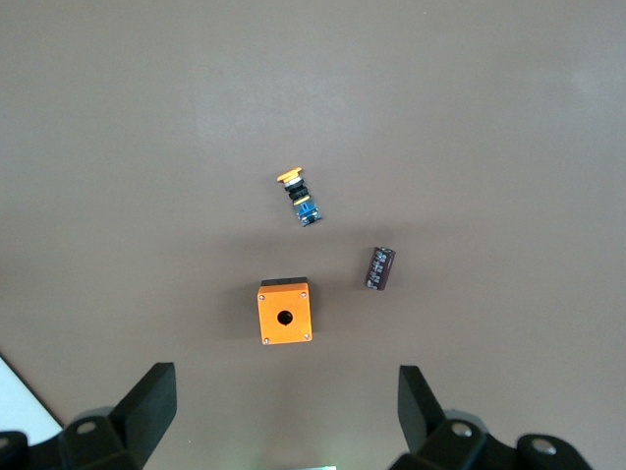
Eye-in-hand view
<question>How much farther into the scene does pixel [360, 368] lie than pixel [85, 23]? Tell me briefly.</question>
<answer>Approximately 115 millimeters.</answer>
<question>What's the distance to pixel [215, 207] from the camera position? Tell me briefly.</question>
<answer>About 566 millimeters from the camera.</answer>
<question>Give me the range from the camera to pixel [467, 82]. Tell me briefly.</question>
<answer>543 millimeters from the camera.</answer>
